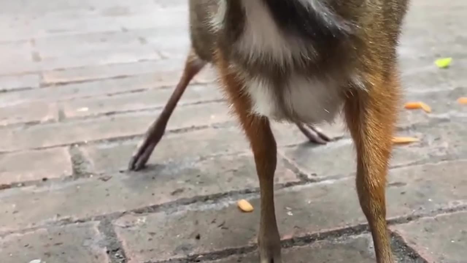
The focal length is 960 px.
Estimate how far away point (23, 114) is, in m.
0.92
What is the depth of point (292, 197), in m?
0.75
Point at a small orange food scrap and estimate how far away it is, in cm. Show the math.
Location: (404, 140)
Opposite edges: (392, 140), (419, 140)
Size in pixels = 419 − 392 = 27 px
True size ≈ 2.3 cm
Distance = focal length × true size ÷ size in pixels = 960 × 2.3 ÷ 27 = 81.8 cm
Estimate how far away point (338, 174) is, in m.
0.78
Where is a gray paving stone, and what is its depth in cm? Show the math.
Location: (193, 146)
Opposite edges: (88, 157), (340, 129)
Size in pixels = √((340 − 88)² + (157 − 129)²) = 254 px
True size ≈ 22.5 cm
Distance = focal length × true size ÷ size in pixels = 960 × 22.5 ÷ 254 = 85.0 cm
